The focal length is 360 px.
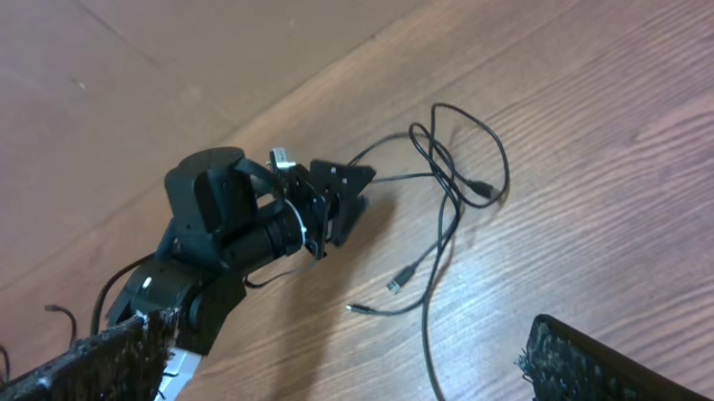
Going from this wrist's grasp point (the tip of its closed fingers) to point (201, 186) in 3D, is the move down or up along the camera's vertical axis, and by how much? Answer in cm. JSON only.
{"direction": "up", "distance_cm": 4.5}

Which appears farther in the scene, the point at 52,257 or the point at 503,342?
the point at 52,257

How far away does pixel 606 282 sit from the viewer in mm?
389

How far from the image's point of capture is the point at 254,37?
553 mm

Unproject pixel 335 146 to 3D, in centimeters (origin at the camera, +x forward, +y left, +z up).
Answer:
(58.4, 3.0, 8.4)

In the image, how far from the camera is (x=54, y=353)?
2.214ft

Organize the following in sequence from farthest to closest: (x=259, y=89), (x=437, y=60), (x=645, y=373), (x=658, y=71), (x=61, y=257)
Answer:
1. (x=61, y=257)
2. (x=259, y=89)
3. (x=437, y=60)
4. (x=658, y=71)
5. (x=645, y=373)

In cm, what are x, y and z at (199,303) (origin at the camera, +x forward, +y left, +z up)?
(27.5, 11.8, -8.0)

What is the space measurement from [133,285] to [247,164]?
0.430ft

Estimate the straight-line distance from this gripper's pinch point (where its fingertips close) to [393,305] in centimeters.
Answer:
39.0

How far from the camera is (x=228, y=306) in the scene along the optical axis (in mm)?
305

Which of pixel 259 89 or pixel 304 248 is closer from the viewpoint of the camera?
pixel 304 248

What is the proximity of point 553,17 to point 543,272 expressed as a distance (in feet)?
1.194

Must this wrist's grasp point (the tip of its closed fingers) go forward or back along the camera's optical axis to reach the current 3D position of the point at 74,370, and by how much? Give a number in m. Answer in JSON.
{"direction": "back", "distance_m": 0.031}

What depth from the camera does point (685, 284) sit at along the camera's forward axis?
36.4cm

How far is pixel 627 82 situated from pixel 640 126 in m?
0.062

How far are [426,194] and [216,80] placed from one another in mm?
384

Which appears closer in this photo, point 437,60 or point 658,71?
point 658,71

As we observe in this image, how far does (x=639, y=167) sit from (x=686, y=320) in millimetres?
166

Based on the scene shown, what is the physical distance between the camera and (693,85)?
41.8 cm

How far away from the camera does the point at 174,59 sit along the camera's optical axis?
1.747ft

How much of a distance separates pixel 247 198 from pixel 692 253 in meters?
0.449

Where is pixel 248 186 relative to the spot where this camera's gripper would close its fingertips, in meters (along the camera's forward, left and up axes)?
(0.222, 0.092, 0.046)

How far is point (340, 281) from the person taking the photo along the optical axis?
1.656 ft

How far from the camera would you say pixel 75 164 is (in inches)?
24.01

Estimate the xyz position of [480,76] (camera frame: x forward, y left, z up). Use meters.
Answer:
(0.526, -0.185, 0.179)

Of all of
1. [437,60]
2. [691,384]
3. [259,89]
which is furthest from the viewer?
[259,89]
